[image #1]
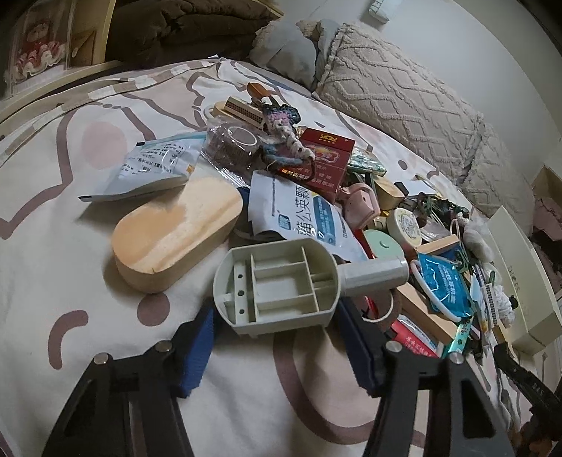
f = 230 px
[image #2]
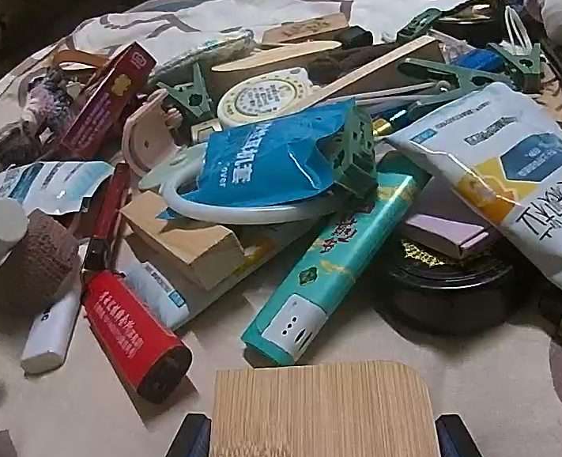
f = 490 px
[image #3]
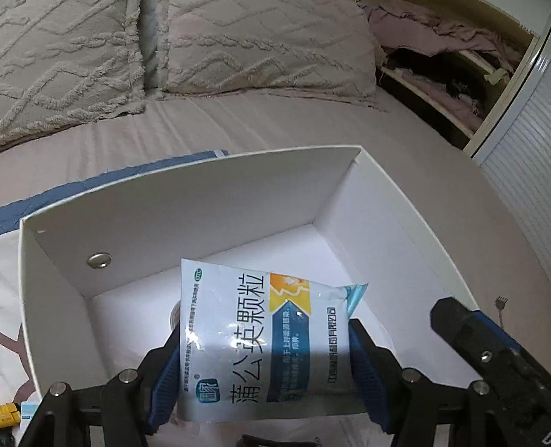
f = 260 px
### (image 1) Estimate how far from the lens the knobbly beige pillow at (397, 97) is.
24.3 inches

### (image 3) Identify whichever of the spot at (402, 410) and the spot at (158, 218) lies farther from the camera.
The spot at (158, 218)

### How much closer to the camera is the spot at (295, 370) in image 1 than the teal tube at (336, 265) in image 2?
1.4 inches

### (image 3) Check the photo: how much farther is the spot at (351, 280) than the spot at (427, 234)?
3.5 inches

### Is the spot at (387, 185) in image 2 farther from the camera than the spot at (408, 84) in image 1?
No

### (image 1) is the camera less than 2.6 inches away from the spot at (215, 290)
No

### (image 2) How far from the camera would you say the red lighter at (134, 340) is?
5.4 inches

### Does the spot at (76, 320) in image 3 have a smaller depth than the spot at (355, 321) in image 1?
No

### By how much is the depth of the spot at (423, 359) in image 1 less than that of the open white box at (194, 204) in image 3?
4.6 inches

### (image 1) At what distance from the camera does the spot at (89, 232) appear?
3.8 inches

